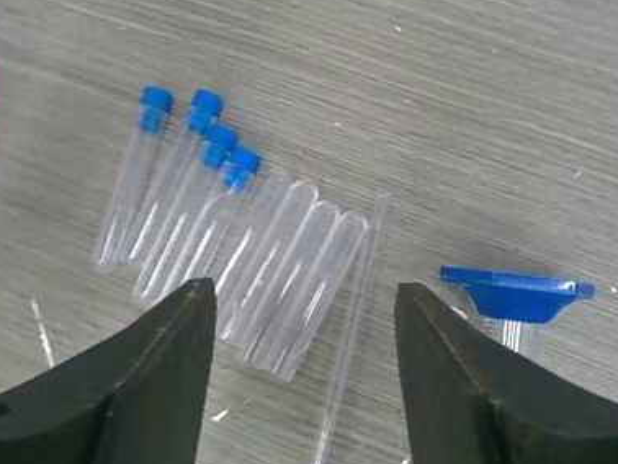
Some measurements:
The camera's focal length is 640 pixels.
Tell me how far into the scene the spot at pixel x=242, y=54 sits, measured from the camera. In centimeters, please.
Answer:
30 cm.
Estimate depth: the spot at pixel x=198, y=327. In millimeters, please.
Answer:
124 mm.
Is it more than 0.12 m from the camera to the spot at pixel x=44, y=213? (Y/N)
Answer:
Y.
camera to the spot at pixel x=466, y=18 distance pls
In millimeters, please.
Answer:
291 mm.
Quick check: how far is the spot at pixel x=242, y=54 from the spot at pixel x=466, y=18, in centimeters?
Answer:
10 cm.
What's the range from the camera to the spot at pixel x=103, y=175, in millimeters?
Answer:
292 mm.
